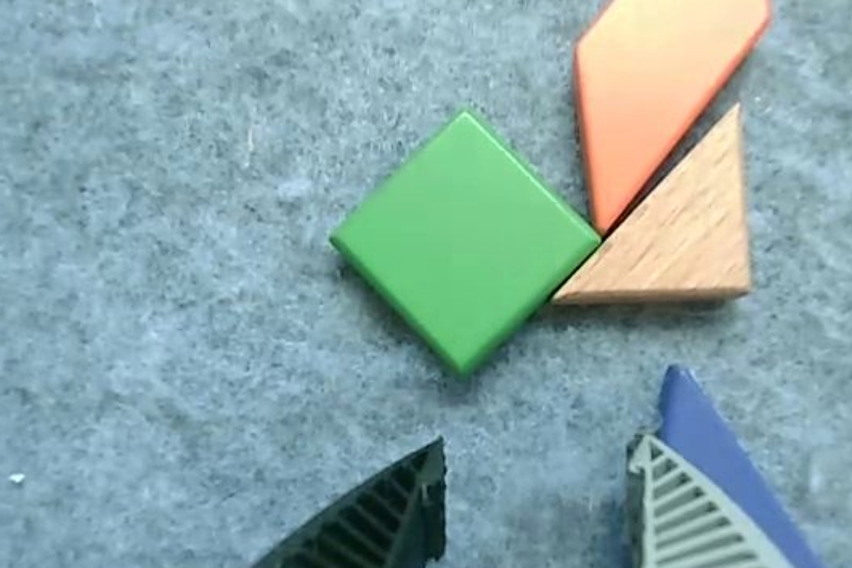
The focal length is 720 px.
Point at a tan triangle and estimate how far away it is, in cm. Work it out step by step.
Location: (679, 247)
Opposite edges: (643, 202), (740, 294)
Apparent size = √((740 − 643)² + (294 − 202)²) = 134 px
True size ≈ 2.3 cm
Depth = focal length × true size / apparent size = 720 × 2.3 / 134 = 12.4 cm
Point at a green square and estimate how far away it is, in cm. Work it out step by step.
Location: (462, 239)
Opposite edges: (396, 309), (533, 172)
Apparent size = √((533 − 396)² + (309 − 172)²) = 194 px
True size ≈ 3.5 cm
Depth = focal length × true size / apparent size = 720 × 3.5 / 194 = 13.0 cm
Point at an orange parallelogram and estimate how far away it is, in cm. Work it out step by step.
Location: (673, 36)
Opposite edges: (588, 31), (696, 114)
Apparent size = √((696 − 588)² + (114 − 31)²) = 136 px
True size ≈ 2.5 cm
Depth = focal length × true size / apparent size = 720 × 2.5 / 136 = 13.2 cm
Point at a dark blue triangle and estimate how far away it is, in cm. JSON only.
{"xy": [693, 429], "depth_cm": 12.4}
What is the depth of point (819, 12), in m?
0.14
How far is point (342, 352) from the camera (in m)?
0.14
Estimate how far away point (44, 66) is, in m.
0.14
